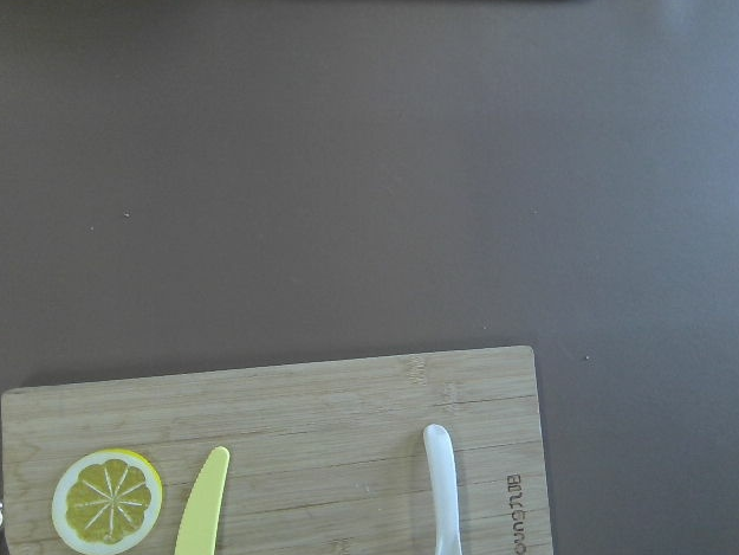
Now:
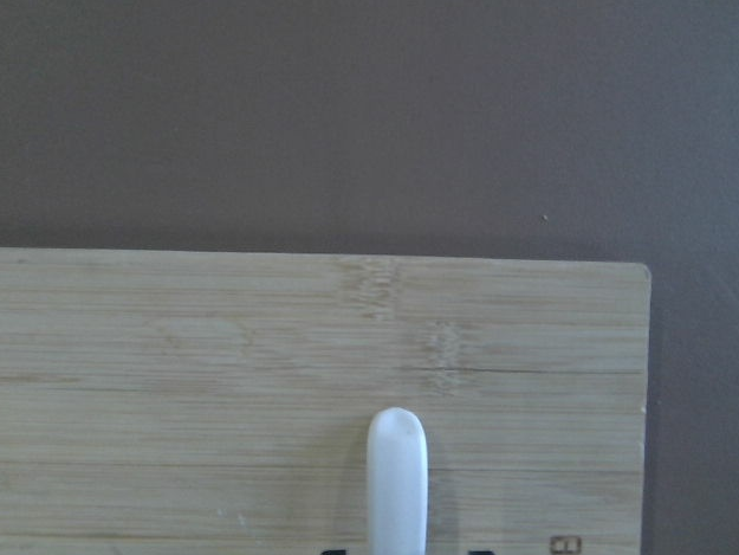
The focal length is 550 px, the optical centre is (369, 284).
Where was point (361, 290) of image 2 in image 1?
[411, 371]
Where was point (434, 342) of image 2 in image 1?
[446, 391]
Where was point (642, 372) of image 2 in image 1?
[535, 394]
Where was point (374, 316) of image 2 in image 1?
[418, 383]
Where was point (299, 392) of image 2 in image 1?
[388, 422]
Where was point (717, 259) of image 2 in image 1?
[560, 339]
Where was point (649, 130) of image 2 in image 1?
[524, 283]
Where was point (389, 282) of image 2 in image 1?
[423, 366]
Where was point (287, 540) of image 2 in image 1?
[390, 495]
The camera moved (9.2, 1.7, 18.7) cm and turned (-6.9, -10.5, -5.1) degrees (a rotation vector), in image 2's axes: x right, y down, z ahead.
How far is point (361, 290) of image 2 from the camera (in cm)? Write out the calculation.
In image 1: (411, 371)
Lens distortion: small
Without the rotation = (411, 371) rotated by (6.9, 10.5, 5.1) degrees = (509, 314)
Parallax in x = 509 - 361 = 148 px
Pixels from centre = 509 - 369 = 140 px
Depth = (focal length * move right - pixels from centre * move ahead) / parallax = (550 * 9.2 - 140 * 18.7) / 148 = (5060 - 2618) / 148 = 2442 / 148 = 16.5 cm
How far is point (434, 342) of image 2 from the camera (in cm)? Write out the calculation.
In image 1: (446, 391)
Lens distortion: small
Without the rotation = (446, 391) rotated by (6.9, 10.5, 5.1) degrees = (543, 338)
Parallax in x = 543 - 434 = 109 px
Pixels from centre = 543 - 369 = 174 px
Depth = (focal length * move right - pixels from centre * move ahead) / parallax = (550 * 9.2 - 174 * 18.7) / 109 = (5060 - 3253.8) / 109 = 1806.2 / 109 = 16.6 cm
